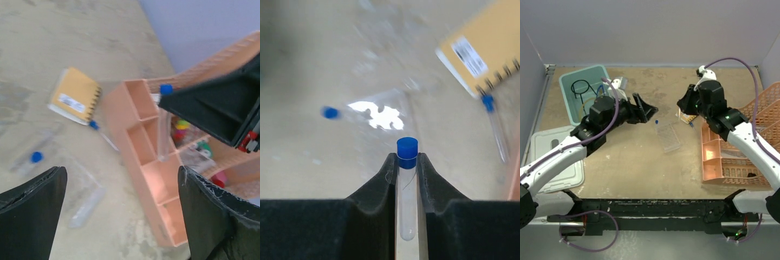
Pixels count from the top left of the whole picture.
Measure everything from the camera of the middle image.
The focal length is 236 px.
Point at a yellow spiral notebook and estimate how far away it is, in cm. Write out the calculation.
Location: (493, 45)
Opposite edges: (472, 19), (515, 72)
Apparent size = √((515 - 472)² + (72 - 19)²) = 68 px
Actual size ≈ 8.2 cm
Depth = focal length · actual size / apparent size = 236 · 8.2 / 68 = 28.5 cm
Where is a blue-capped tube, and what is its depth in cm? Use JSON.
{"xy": [407, 148], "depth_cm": 13.4}
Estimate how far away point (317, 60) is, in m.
0.34
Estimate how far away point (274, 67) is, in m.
0.36
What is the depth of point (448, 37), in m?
0.30
